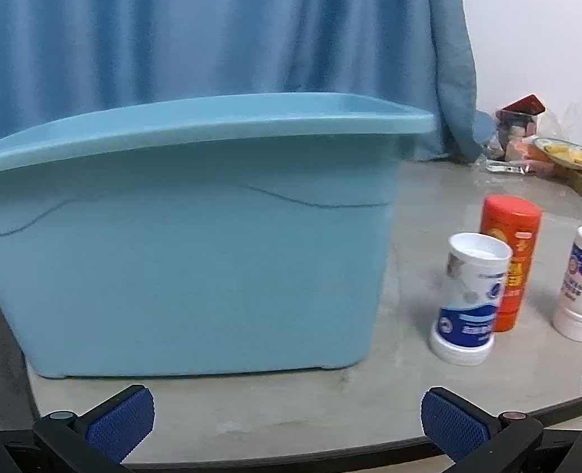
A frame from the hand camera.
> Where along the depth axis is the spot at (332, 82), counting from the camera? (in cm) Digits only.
82.8
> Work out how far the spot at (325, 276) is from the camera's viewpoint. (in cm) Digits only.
25.1
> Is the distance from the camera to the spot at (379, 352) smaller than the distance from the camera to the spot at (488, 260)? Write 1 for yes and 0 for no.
0
